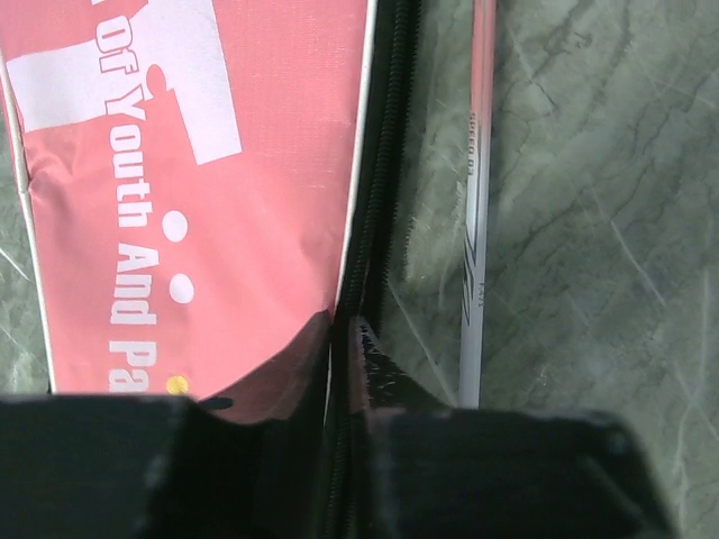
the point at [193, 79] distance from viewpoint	15.0 cm
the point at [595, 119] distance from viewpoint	13.8 cm
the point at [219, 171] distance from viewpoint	15.2 cm
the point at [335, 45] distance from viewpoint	14.0 cm
